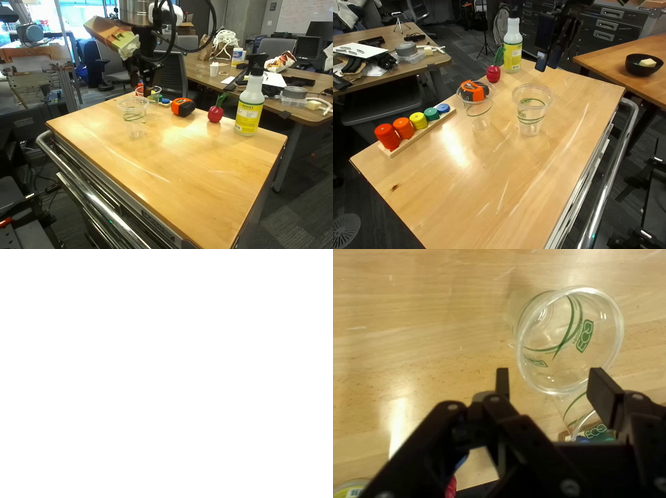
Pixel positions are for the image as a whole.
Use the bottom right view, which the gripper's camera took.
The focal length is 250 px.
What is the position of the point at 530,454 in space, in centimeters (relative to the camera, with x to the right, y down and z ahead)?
(1.0, 2.5, 7.9)

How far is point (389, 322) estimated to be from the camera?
275mm

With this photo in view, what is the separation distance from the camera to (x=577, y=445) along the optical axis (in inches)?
3.67

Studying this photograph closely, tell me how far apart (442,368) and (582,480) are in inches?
10.22

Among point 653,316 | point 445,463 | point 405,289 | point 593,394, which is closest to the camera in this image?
point 445,463

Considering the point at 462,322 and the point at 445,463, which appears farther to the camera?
the point at 462,322

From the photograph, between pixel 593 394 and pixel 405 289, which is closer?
pixel 593 394

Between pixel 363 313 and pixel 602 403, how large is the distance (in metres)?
0.245

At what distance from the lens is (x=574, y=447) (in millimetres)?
92

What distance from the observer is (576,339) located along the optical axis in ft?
1.079

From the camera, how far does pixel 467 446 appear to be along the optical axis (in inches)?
4.60

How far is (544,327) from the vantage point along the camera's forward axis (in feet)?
1.033

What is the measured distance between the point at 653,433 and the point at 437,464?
7.7 centimetres

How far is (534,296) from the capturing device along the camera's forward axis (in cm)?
29.8

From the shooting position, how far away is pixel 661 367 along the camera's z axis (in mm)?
410

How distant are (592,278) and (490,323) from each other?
0.455 feet

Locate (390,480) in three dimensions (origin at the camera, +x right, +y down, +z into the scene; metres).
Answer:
(-0.032, 0.032, 0.076)
